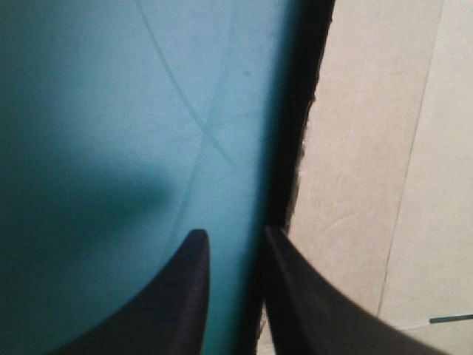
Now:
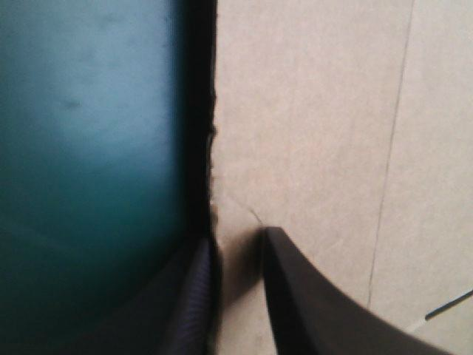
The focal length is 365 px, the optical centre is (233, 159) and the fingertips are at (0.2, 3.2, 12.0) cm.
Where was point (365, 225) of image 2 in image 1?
[388, 210]
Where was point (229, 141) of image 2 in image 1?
[320, 108]
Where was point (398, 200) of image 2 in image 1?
[413, 203]
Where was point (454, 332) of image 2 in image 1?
[454, 348]
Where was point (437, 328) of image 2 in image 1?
[440, 336]
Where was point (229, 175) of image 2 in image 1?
[315, 129]
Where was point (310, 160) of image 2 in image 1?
[360, 141]
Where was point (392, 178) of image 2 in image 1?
[409, 183]
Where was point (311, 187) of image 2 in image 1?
[358, 161]
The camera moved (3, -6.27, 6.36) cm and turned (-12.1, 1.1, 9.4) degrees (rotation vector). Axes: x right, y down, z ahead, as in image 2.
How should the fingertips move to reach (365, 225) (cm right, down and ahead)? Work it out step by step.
Match in image 1: (388, 210)
Lens distortion: small
With the camera's turn undone = (388, 210) rotated by (12.1, -1.1, -9.4) degrees = (380, 108)
Disparity in y = 108 - 225 = -117 px
Pixels from centre = 108 - 159 = -51 px
Depth = (focal length · move down - pixels from centre · move ahead) / disparity = (365 · (-6.27) - (-51) · 6.36) / (-117) = (-2288.55 - (-324.36)) / (-117) = -1964.19 / (-117) = 16.8 cm
Right of the camera = (x - centre x) · depth / focal length = (365 - 233) · 16.8 / 365 = 6.1 cm
Down from the camera = (y - centre y) · depth / focal length = (225 - 159) · 16.8 / 365 = 3.0 cm
Offset = (right, down, depth) - fingertips = (6.1, 3.0, 16.8) - (0.2, 3.2, 12.0) = (5.9, -0.2, 4.8) cm
Between the fingers? no
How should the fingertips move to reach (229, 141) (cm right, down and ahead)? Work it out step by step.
Match in image 1: (320, 108)
Lens distortion: small
With the camera's turn undone = (320, 108) rotated by (12.1, -1.1, -9.4) degrees = (301, 12)
Disparity in y = 12 - 141 = -129 px
Pixels from centre = 12 - 159 = -147 px
Depth = (focal length · move down - pixels from centre · move ahead) / disparity = (365 · (-6.27) - (-147) · 6.36) / (-129) = (-2288.55 - (-934.92)) / (-129) = -1353.63 / (-129) = 10.5 cm
Right of the camera = (x - centre x) · depth / focal length = (229 - 233) · 10.5 / 365 = -0.1 cm
Down from the camera = (y - centre y) · depth / focal length = (141 - 159) · 10.5 / 365 = -0.5 cm
Offset = (right, down, depth) - fingertips = (-0.1, -0.5, 10.5) - (0.2, 3.2, 12.0) = (-0.3, -3.7, -1.5) cm
Between the fingers? no
